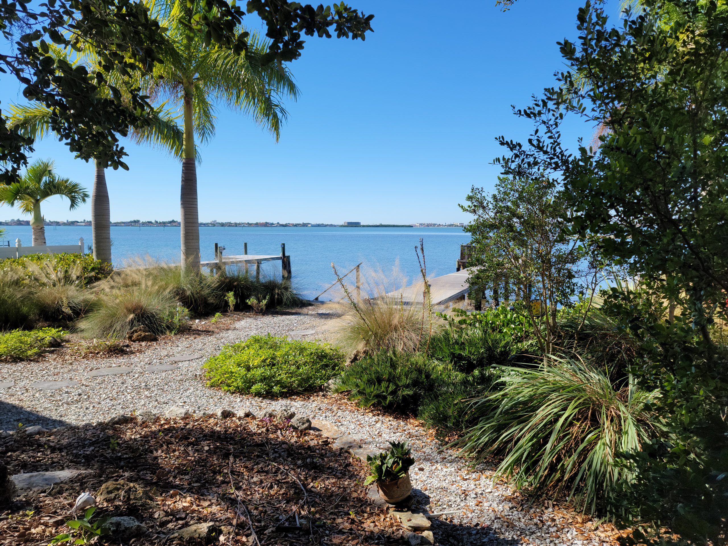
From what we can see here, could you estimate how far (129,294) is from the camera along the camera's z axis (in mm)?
7531

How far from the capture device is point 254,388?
4.43 meters

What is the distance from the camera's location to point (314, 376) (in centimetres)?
477

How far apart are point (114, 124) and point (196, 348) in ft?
15.5

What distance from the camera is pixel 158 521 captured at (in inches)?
76.0

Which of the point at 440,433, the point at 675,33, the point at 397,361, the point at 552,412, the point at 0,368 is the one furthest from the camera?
the point at 0,368

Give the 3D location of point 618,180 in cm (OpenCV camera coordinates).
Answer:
(69, -25, 120)

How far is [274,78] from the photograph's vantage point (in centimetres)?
946

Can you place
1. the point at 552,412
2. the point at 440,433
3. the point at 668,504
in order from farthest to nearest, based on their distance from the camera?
the point at 440,433
the point at 552,412
the point at 668,504

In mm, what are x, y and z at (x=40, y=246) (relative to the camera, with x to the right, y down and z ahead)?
(-11253, -915, 15484)

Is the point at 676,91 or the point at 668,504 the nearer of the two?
the point at 668,504

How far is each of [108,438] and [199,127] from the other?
10252 millimetres

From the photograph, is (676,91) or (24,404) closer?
(676,91)

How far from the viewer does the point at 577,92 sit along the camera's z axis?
1829mm

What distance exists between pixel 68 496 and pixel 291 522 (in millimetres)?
1057

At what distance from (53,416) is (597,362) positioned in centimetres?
483

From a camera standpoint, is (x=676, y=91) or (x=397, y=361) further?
(x=397, y=361)

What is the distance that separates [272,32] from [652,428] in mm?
2991

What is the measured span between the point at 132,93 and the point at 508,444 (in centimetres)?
318

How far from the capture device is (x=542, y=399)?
9.95 ft

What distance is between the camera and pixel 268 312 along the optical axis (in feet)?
32.1

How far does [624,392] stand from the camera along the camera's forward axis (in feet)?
10.7

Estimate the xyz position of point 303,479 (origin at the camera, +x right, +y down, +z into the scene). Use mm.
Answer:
(-345, 1169, 2520)
